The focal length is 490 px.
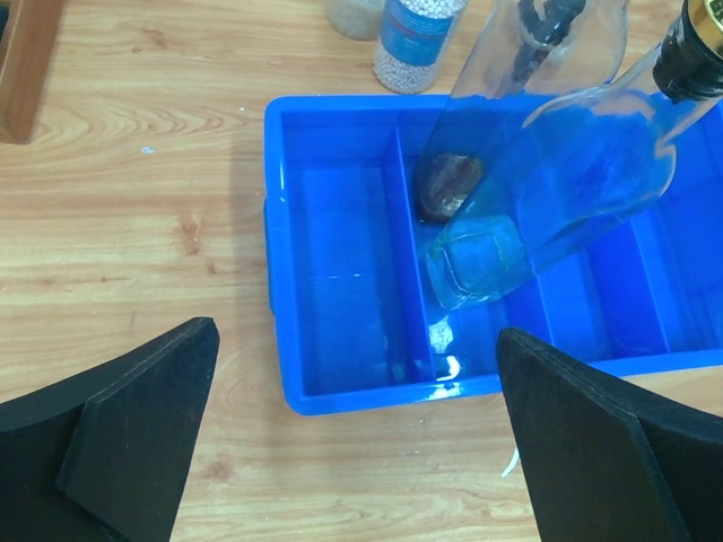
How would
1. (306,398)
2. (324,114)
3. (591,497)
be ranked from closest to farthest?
(591,497) → (306,398) → (324,114)

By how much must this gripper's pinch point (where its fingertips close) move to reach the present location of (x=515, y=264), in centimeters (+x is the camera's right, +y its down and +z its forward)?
(8.9, -2.4, 12.7)

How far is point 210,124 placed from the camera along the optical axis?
395 mm

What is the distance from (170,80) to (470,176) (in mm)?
261

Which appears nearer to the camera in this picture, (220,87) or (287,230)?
(287,230)

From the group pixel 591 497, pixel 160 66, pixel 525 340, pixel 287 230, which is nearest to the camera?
pixel 591 497

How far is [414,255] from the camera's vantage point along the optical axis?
32.2 cm

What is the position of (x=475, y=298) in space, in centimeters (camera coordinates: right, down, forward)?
(8.0, 2.0, 34.6)

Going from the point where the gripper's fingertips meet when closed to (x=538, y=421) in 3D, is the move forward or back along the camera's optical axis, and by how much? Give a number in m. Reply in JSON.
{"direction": "back", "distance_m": 0.034}

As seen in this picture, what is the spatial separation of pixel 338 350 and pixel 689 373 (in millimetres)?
286

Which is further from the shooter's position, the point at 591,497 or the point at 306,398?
the point at 306,398

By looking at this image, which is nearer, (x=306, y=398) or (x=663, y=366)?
(x=306, y=398)

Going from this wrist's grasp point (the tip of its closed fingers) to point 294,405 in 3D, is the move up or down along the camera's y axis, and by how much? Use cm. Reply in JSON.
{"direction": "down", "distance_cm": 5.2}

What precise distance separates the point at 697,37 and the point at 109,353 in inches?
14.01

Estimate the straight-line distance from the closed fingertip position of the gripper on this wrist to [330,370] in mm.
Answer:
208

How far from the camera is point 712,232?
1.235 feet

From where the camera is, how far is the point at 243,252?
368 mm

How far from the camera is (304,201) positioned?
15.12 inches

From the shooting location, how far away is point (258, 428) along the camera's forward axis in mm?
334

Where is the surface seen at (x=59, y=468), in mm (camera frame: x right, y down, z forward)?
(-46, 30, 73)

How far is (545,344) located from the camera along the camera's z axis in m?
0.123

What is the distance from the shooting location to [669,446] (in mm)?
68

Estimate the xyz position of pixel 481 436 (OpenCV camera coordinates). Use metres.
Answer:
(0.088, 0.120, 0.354)

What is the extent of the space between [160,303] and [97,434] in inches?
11.15

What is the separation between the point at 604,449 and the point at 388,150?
12.31 inches

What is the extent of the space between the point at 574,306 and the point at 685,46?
0.895ft

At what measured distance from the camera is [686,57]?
14.5 cm
